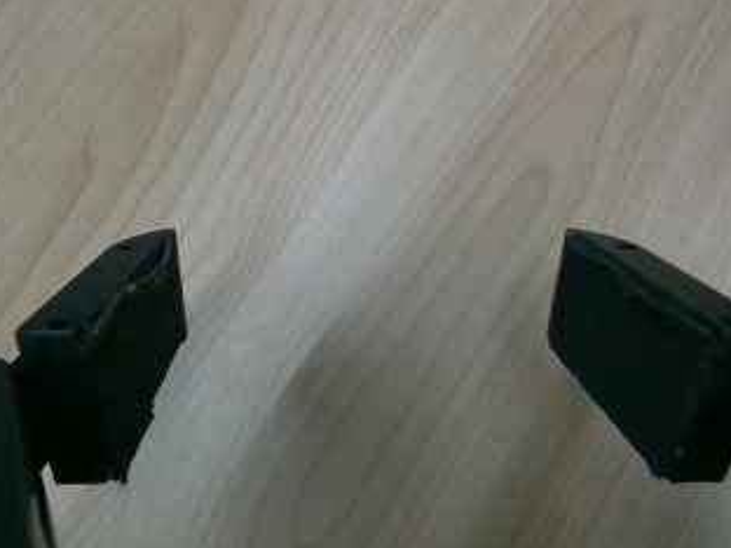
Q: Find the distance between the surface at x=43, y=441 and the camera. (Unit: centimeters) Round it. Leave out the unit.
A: 6
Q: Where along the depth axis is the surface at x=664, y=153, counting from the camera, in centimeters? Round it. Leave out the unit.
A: 12
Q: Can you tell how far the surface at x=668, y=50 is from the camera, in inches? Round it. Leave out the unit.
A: 5
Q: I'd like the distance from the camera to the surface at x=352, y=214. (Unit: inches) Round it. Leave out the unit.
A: 5
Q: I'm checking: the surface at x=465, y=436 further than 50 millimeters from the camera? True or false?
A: true
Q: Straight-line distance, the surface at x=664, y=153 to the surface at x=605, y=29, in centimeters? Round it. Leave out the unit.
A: 4
